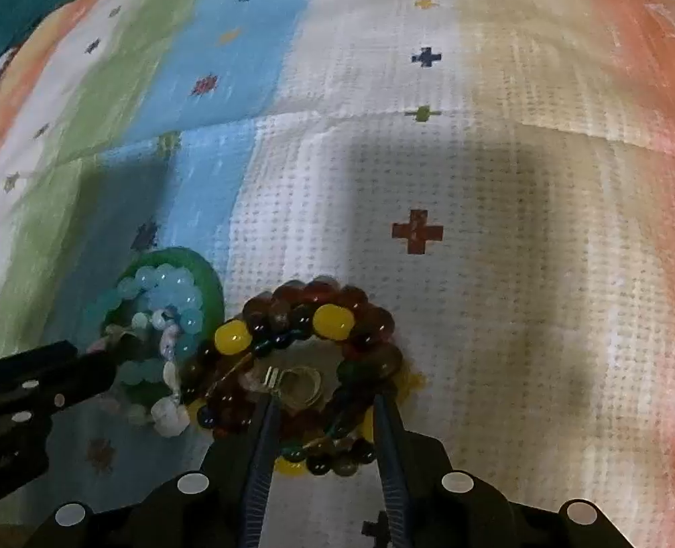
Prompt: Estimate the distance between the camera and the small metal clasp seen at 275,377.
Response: About 15.6 cm

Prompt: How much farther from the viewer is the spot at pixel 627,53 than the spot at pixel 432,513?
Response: About 10.7 cm

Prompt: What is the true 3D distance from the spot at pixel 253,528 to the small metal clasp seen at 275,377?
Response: About 8.8 cm

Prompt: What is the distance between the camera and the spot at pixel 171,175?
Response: About 21.4 cm

